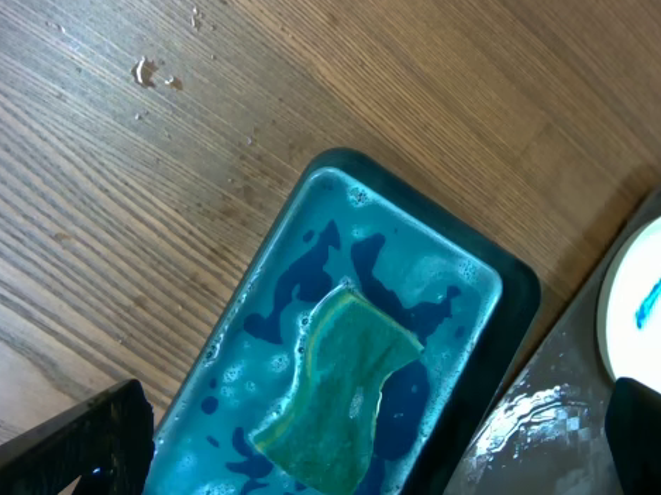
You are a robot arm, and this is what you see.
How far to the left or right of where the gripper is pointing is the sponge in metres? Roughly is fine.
left: 0.04 metres
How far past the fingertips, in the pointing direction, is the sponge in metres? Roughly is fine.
0.13 metres
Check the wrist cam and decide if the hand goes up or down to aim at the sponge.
down
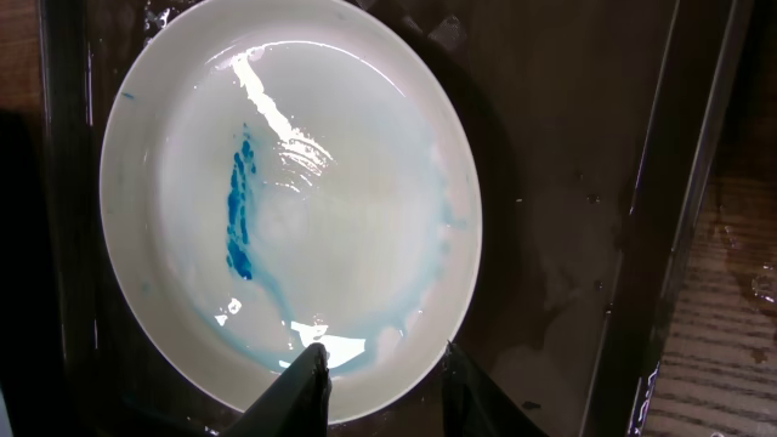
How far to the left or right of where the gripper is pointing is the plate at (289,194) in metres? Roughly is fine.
left: 0.04 metres
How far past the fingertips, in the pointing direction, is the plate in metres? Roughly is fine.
0.10 metres
